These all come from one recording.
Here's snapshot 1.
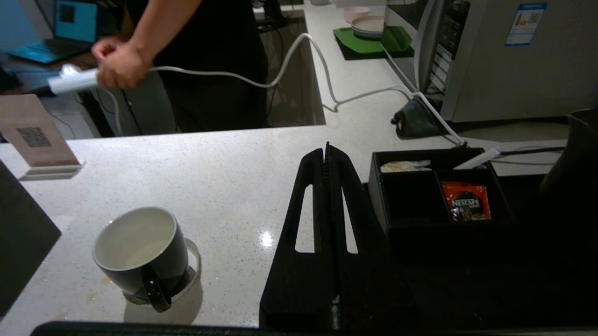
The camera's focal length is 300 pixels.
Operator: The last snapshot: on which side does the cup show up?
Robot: left
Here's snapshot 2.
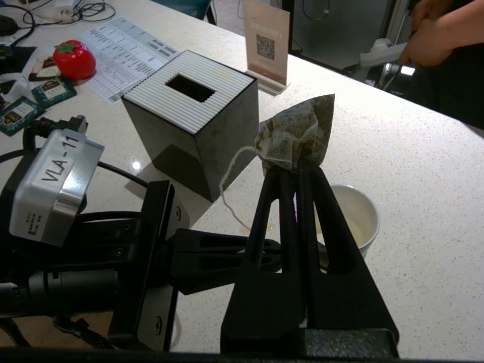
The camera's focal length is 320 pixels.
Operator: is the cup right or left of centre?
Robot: right
